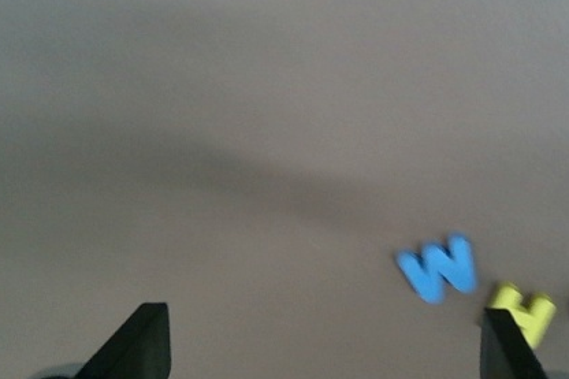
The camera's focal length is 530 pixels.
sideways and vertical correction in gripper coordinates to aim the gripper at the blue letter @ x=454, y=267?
2.4 inches to the right, then 0.9 inches down.
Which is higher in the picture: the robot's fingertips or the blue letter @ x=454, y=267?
The blue letter @ x=454, y=267.
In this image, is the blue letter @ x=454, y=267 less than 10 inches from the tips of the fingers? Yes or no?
Yes.
